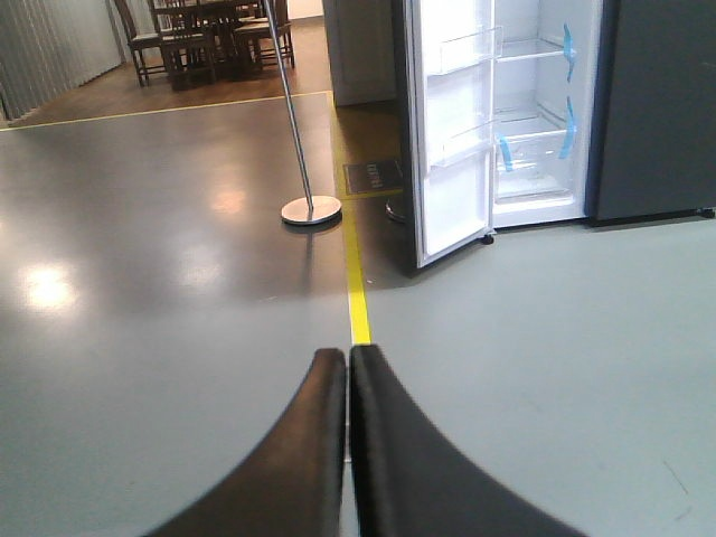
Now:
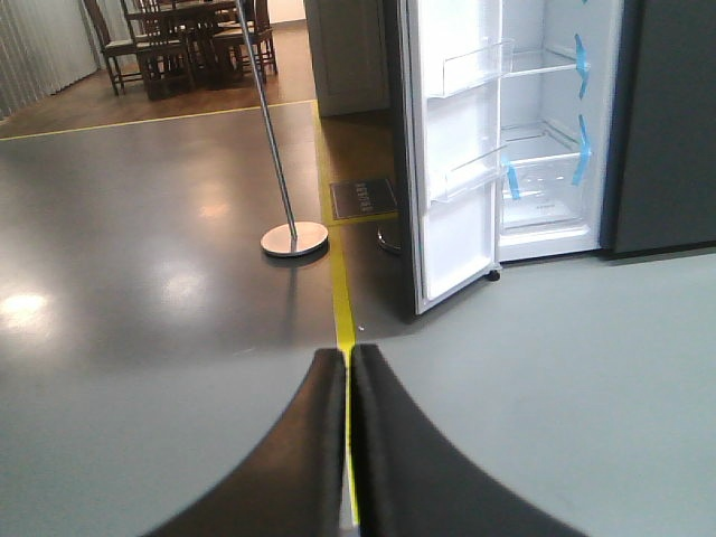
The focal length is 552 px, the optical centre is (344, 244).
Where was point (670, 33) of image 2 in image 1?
[644, 21]
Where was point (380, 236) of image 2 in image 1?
[389, 208]
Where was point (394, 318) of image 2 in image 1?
[398, 273]
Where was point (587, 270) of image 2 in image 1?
[573, 236]
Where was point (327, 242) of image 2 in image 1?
[340, 213]
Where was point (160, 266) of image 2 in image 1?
[187, 234]
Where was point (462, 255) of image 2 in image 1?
[459, 218]
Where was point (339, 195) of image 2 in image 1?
[352, 174]
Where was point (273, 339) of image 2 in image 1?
[292, 290]
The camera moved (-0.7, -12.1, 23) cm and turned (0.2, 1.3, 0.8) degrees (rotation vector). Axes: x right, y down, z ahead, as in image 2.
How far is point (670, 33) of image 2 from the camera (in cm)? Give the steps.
Match in image 1: (644, 21)
Lens distortion: small
With the camera's turn undone = (644, 21) rotated by (-0.2, -1.3, -0.8) degrees = (624, 22)
Parallax in x = 624 - 670 = -46 px
Pixels from centre = 624 - 344 = 280 px
Depth = (focal length × move right - pixels from centre × move ahead) / parallax = (552 × (-0.7) - 280 × 23) / (-46) = (-386.4 - 6440) / (-46) = -6826.4 / (-46) = 148.4 cm
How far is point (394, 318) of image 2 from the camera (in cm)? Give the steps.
Match in image 1: (398, 273)
Lens distortion: small
With the camera's turn undone = (398, 273) rotated by (-0.2, -1.3, -0.8) degrees = (386, 274)
Parallax in y = 274 - 318 = -44 px
Pixels from centre = 274 - 244 = 30 px
Depth = (focal length × move down - pixels from centre × move ahead) / parallax = (552 × (-12.1) - 30 × 23) / (-44) = (-6679.2 - 690) / (-44) = -7369.2 / (-44) = 167.5 cm
